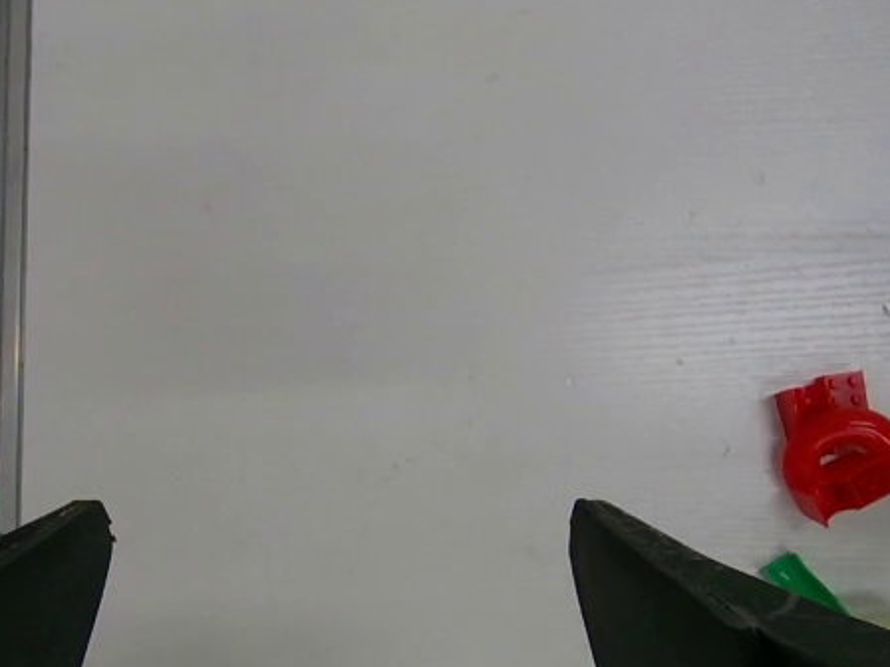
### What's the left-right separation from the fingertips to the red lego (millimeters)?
right by 210 mm

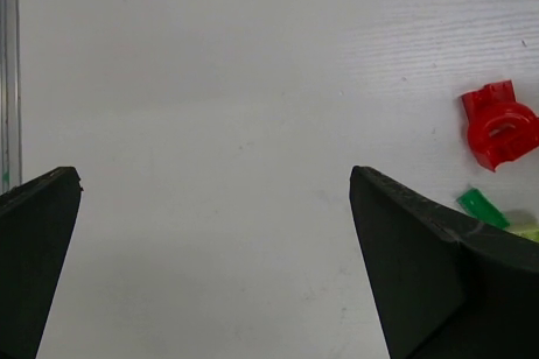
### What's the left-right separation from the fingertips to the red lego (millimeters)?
right by 205 mm

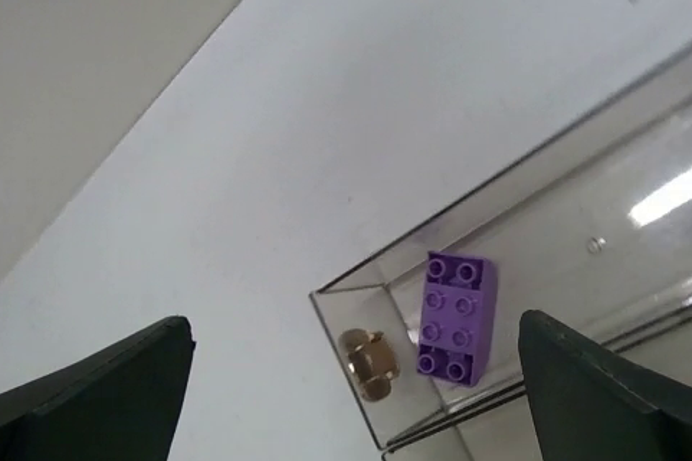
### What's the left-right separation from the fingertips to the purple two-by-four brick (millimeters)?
right by 46 mm

